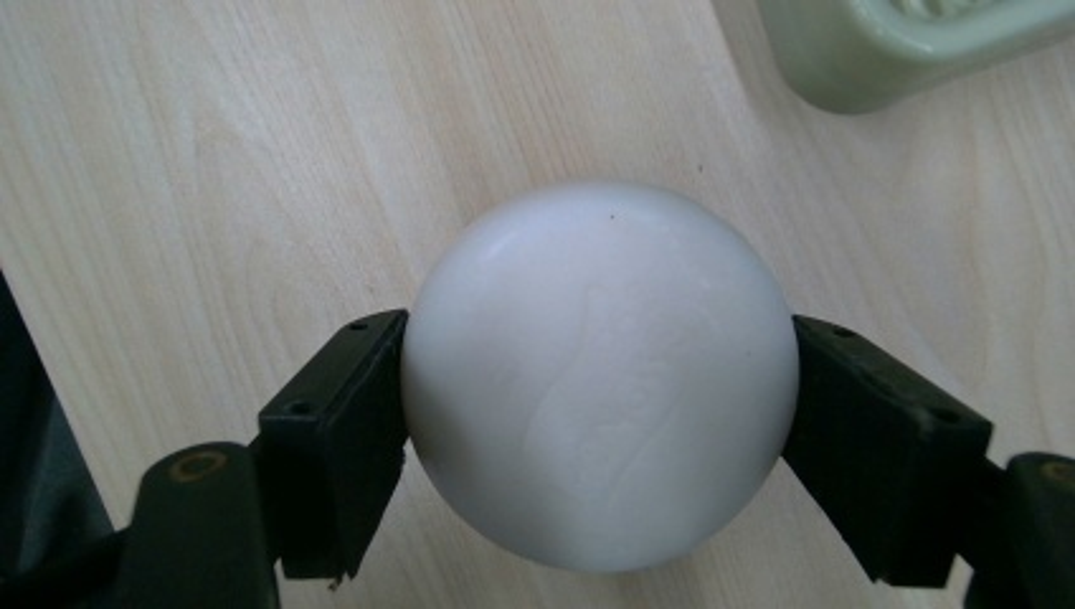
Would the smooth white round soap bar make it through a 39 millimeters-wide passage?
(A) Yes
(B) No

(B)

